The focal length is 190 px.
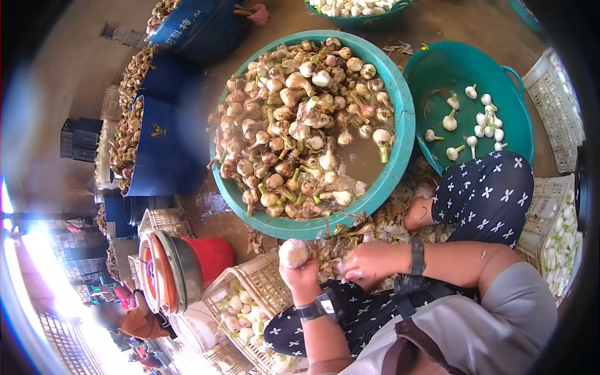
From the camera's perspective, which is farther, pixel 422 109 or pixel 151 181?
pixel 151 181

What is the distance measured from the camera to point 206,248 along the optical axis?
2.573 ft

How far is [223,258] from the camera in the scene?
84.9cm

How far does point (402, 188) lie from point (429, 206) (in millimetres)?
156

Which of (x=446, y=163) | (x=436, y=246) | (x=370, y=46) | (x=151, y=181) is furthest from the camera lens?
(x=151, y=181)

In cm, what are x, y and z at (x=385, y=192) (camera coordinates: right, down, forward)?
(22.5, 0.8, 45.4)

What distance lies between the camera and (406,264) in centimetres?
26.9

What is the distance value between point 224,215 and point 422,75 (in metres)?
1.138

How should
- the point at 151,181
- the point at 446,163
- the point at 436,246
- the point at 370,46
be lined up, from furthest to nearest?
1. the point at 151,181
2. the point at 446,163
3. the point at 370,46
4. the point at 436,246

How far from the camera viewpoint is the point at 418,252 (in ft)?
0.863

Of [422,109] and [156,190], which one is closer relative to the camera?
[422,109]

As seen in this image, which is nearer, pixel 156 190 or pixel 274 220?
pixel 274 220

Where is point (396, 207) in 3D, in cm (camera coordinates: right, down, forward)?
(30.8, 5.3, 53.9)

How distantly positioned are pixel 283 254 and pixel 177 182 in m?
1.136

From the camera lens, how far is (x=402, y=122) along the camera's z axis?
441mm

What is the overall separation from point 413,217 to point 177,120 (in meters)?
1.440

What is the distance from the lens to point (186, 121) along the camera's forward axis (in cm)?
116.9

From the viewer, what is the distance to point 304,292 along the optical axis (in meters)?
0.354

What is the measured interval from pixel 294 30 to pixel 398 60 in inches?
24.14

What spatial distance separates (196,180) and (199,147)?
258 mm

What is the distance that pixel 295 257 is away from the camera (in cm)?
37.5

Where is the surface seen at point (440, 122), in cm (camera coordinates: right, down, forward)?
(53.8, -25.3, 54.1)

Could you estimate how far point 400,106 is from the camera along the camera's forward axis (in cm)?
43.8
